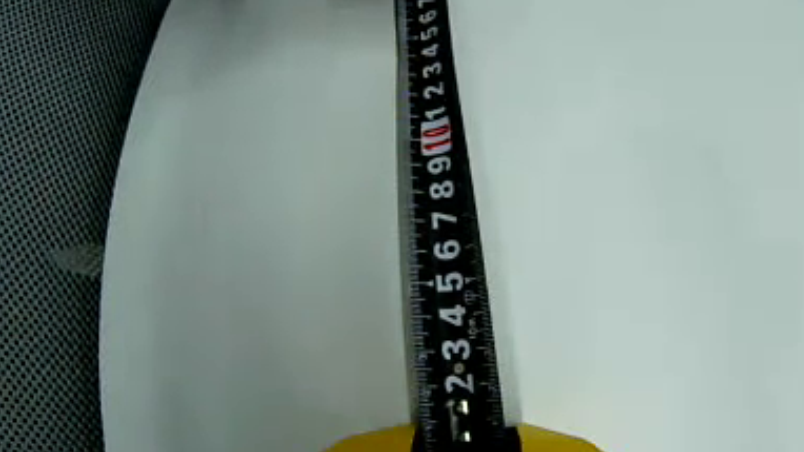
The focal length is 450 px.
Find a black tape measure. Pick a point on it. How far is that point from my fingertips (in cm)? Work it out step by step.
Where the fingertips would meet: pixel (479, 408), depth ≈ 12.5 cm
Black tape measure: pixel (457, 396), depth ≈ 11.0 cm
Forward = object depth − fingertip depth = 11.0 − 12.5 = -1.5 cm
Right of the fingertips ≈ -0.6 cm
Down from the fingertips ≈ -1.2 cm
Total distance = √(forward² + right² + down²) = √((-1.5)² + (-0.6)² + (-1.2)²) = 2.0 cm
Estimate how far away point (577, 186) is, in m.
0.15
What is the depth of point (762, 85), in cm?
16.6
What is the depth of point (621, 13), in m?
0.18
